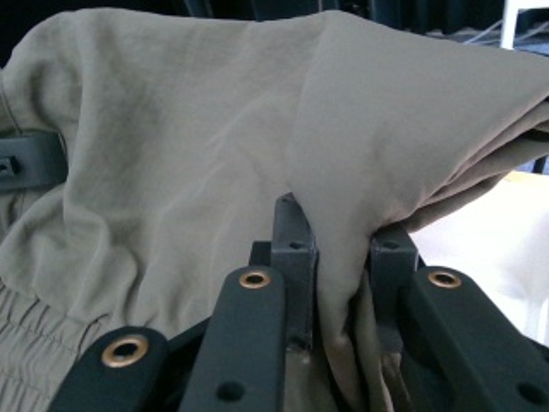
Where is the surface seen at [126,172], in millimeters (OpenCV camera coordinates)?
(-67, -15, 172)

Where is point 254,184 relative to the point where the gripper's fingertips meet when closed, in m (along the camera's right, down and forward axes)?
(-0.021, -0.014, 0.026)

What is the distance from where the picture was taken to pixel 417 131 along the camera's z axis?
0.083 meters

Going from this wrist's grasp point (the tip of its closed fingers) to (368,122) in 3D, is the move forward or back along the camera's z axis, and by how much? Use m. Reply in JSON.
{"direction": "back", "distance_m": 0.022}

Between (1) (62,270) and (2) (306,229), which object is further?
(1) (62,270)

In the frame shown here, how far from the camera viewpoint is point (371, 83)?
0.096 meters

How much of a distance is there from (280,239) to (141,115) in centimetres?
12.4

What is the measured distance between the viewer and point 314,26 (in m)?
0.137

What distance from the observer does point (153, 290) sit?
0.134 m

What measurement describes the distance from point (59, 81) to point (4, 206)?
0.062 metres

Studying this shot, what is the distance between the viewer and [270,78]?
15.3 centimetres

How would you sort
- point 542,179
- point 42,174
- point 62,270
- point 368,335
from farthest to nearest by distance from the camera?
point 542,179 → point 42,174 → point 62,270 → point 368,335

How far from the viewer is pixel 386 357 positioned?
0.263ft

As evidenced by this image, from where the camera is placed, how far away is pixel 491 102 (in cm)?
7.9

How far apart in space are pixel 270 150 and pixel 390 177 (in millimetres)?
64

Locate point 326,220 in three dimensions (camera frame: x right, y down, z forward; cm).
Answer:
(1.2, 0.3, 8.7)

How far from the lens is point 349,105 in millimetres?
95

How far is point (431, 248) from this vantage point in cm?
32.7

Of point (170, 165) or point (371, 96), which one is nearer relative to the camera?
point (371, 96)

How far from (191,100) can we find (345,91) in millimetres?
95

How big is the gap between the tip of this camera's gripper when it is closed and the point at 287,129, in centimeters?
4.3

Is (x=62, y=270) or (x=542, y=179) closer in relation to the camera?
(x=62, y=270)

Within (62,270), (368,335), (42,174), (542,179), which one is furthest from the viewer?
(542,179)

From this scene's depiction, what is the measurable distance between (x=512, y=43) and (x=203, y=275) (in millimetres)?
1823

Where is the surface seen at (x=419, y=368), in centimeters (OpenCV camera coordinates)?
(2.7, 3.0, 6.7)

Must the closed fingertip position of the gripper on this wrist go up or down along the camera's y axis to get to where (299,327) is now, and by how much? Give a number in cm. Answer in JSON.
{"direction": "down", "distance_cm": 2.0}

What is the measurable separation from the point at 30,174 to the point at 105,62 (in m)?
0.060
